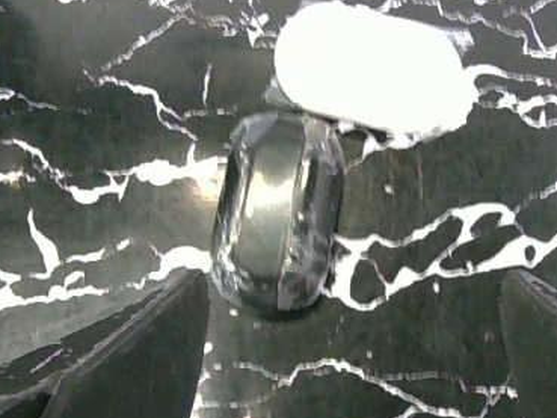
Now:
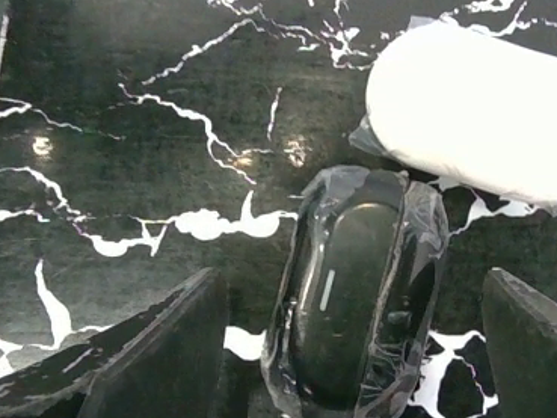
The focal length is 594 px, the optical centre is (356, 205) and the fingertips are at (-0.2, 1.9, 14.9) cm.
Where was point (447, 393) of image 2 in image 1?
[357, 285]
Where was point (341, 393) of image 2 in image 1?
[268, 275]
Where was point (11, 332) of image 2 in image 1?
[12, 266]
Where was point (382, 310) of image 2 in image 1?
[294, 214]
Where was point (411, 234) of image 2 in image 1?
[312, 157]
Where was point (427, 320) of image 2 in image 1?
[331, 223]
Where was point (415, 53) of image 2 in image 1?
[310, 28]
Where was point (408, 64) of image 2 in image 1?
[302, 35]
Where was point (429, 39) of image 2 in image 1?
[318, 16]
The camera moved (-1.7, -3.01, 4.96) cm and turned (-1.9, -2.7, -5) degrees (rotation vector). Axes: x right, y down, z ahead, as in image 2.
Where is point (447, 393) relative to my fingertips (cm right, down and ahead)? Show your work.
Same point in image 1: (357, 285)
Lens distortion: small
With the camera's turn undone = (357, 285) rotated by (1.9, 2.7, 5) degrees = (379, 266)
Shift in y = 266 - 393 = -127 px
Pixels from centre = 266 - 205 = 61 px
Depth = (focal length * move down - pixels from centre * move ahead) / shift = (594 * (-3.01) - 61 * 4.96) / (-127) = (-1787.94 - 302.56) / (-127) = -2090.5 / (-127) = 16.5 cm
Right of the camera = (x - centre x) * depth / focal length = (447 - 356) * 16.5 / 594 = 2.5 cm
Down from the camera = (y - centre y) * depth / focal length = (393 - 205) * 16.5 / 594 = 5.2 cm
Offset = (right, down, depth) - fingertips = (2.5, 5.2, 16.5) - (-0.2, 1.9, 14.9) = (2.7, 3.3, 1.6) cm
Is that point where the fingertips would close? no
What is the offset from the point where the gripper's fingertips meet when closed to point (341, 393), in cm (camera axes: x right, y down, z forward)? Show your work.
Same point in image 1: (268, 275)
Lens distortion: small
With the camera's turn undone = (268, 275) rotated by (1.9, 2.7, 5) degrees = (292, 248)
Shift in y = 248 - 393 = -145 px
Pixels from centre = 248 - 205 = 43 px
Depth = (focal length * move down - pixels from centre * move ahead) / shift = (594 * (-3.01) - 43 * 4.96) / (-145) = (-1787.94 - 213.28) / (-145) = -2001.22 / (-145) = 13.8 cm
Right of the camera = (x - centre x) * depth / focal length = (341 - 356) * 13.8 / 594 = -0.3 cm
Down from the camera = (y - centre y) * depth / focal length = (393 - 205) * 13.8 / 594 = 4.4 cm
Offset = (right, down, depth) - fingertips = (-0.3, 4.4, 13.8) - (-0.2, 1.9, 14.9) = (-0.1, 2.5, -1.1) cm
Is that point where the fingertips would close? maybe
